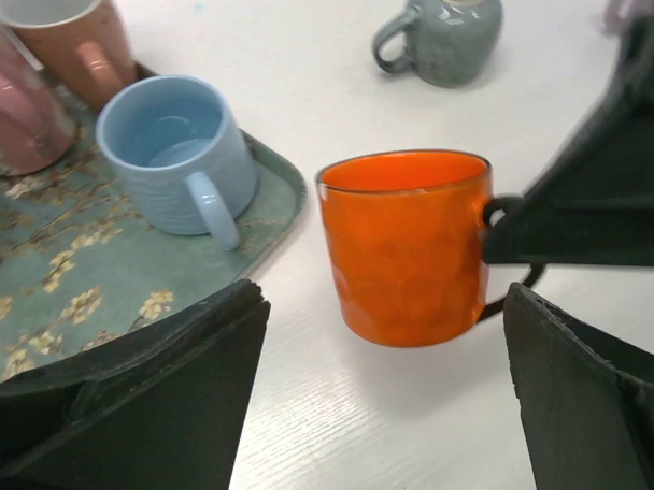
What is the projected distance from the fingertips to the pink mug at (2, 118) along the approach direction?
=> about 20.1cm
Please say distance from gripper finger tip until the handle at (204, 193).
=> about 21.3cm
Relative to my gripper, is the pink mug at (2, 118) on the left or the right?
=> left
